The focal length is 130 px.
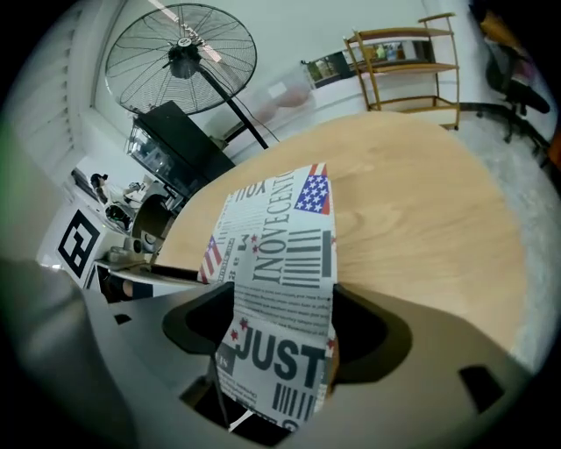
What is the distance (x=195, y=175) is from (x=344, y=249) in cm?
106.9

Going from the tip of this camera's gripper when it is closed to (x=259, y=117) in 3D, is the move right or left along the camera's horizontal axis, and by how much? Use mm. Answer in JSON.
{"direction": "left", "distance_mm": 156}

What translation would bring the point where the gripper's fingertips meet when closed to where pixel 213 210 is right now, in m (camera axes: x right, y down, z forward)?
(-0.170, -0.082, 0.220)

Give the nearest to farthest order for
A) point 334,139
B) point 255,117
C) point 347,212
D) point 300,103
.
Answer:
point 347,212, point 334,139, point 300,103, point 255,117

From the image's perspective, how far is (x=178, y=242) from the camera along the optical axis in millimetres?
382

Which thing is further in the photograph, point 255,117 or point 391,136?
point 255,117

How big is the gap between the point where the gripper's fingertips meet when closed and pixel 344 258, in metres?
0.067

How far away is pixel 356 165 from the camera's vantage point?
15.3 cm

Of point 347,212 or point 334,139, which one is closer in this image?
point 347,212

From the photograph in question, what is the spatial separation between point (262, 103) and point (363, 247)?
1.081m

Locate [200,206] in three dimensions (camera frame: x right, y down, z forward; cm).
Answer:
(-28.1, -5.0, 42.1)

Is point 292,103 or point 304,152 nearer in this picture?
point 304,152

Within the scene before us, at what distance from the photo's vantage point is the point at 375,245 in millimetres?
99

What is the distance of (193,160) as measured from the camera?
0.813 meters

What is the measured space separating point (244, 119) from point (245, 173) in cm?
58.7

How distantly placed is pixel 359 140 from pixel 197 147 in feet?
3.618

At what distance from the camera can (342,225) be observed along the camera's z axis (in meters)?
0.125

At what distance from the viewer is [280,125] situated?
0.908 metres

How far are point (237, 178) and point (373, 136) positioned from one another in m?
0.320

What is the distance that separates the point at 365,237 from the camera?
107mm

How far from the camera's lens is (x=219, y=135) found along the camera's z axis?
1.207 meters

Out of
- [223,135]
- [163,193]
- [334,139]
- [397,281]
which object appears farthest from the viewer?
[163,193]

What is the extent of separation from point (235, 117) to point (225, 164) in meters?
0.505

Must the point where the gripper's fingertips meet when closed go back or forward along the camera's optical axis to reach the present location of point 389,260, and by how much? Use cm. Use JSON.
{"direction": "back", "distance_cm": 2.0}

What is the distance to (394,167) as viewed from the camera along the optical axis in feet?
0.393

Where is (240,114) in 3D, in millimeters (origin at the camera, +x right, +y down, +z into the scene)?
(-231, -620, 627)

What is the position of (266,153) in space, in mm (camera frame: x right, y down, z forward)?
(-38, -179, 329)
